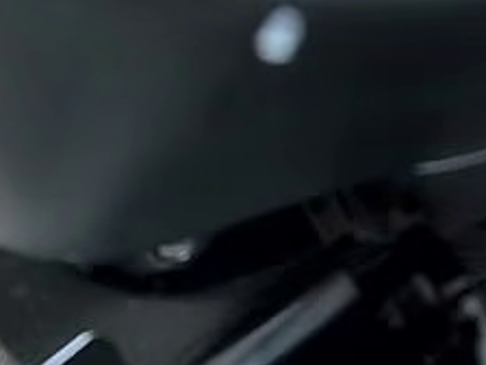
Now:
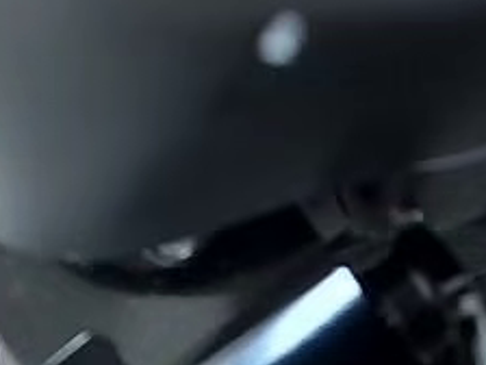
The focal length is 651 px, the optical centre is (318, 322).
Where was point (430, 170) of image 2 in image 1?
on the gripper
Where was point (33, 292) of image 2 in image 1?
on the gripper
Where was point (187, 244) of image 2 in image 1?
on the gripper
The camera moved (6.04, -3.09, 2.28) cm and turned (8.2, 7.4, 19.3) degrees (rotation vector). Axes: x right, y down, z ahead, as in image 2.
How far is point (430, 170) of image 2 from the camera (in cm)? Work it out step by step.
In image 1: it moves with the camera, so can't triangulate
Estimated depth ≈ 6.8 cm
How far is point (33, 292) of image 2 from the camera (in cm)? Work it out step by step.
In image 1: it moves with the camera, so can't triangulate
Estimated depth ≈ 8.7 cm
